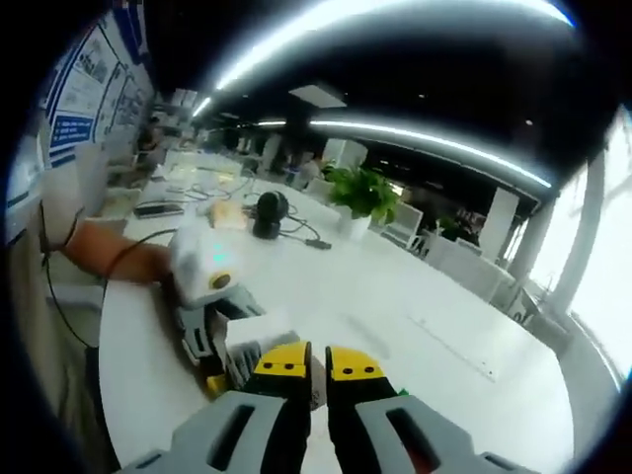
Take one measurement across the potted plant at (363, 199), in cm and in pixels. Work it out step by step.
True size ≈ 22.6 cm
Endpoints: (340, 206), (393, 191)
Size in the image = sqrt((393 - 340)^2 + (206 - 191)^2) = 55 px
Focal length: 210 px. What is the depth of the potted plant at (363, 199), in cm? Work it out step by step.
Distance from the camera = focal length * true size / size in the image = 210 * 22.6 / 55 = 86.3 cm
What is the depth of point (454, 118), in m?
2.27
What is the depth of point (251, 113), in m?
4.27
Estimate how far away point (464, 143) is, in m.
2.67
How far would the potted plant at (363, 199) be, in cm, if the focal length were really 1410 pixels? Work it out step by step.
Distance from the camera = focal length * true size / size in the image = 1410 * 22.6 / 55 = 579.4 cm
